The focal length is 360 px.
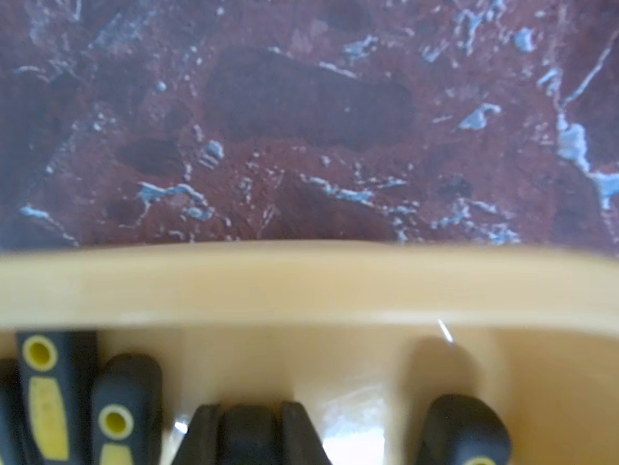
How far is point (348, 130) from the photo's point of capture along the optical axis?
0.094 m

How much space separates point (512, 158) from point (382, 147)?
3.3 centimetres

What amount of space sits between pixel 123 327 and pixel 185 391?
23 mm

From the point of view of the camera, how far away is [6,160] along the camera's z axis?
0.083 metres

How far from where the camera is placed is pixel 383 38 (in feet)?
0.299

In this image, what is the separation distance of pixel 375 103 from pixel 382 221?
0.028 meters

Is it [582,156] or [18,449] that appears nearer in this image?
[18,449]

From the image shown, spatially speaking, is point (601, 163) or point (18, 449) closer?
point (18, 449)

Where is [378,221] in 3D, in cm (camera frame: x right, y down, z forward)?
(1.7, -0.3, 9.9)

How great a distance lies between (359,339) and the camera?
9.7 cm

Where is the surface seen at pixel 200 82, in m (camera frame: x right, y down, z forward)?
(-0.028, -0.036, 0.087)

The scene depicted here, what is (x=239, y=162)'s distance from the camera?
9.1 centimetres

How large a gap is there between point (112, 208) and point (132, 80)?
3.2 cm

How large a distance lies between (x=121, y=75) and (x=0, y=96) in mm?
33

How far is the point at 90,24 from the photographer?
0.266 feet

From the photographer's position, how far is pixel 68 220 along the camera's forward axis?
0.088 meters

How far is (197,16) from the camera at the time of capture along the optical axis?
0.276 ft

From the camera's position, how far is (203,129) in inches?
3.50

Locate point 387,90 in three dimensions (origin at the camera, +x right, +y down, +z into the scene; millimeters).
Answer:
(19, -34, 93)

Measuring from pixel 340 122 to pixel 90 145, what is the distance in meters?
0.066
